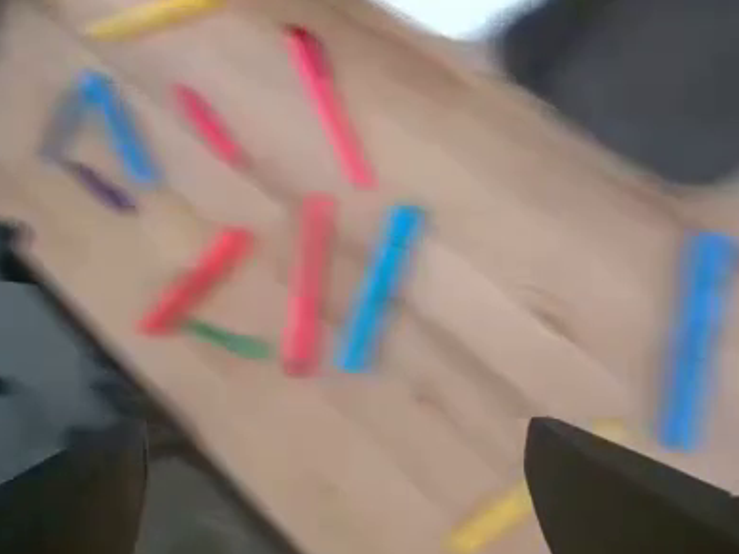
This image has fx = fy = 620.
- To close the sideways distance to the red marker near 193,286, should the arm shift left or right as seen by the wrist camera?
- Left.
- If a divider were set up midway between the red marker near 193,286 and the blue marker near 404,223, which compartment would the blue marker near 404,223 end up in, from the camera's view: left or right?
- Right.
